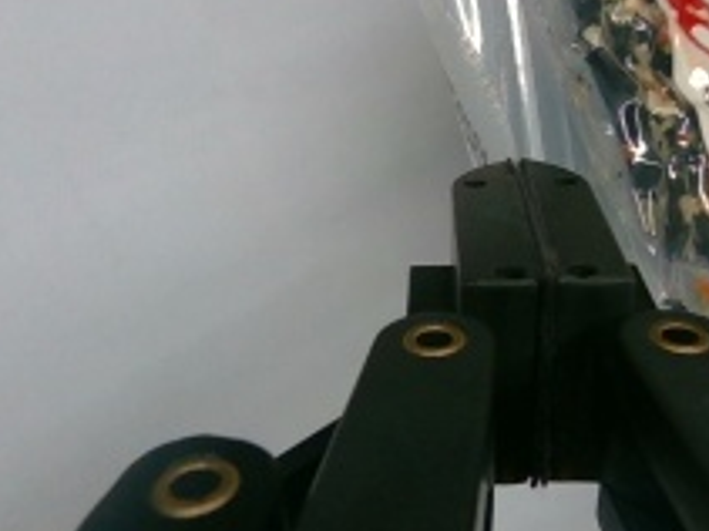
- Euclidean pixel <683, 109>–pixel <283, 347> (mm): 110
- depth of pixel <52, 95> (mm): 216
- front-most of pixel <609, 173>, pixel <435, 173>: pixel <609, 173>
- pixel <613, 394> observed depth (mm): 79
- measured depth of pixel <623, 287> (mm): 83
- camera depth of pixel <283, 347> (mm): 185
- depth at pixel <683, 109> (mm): 153
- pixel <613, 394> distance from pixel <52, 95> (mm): 187
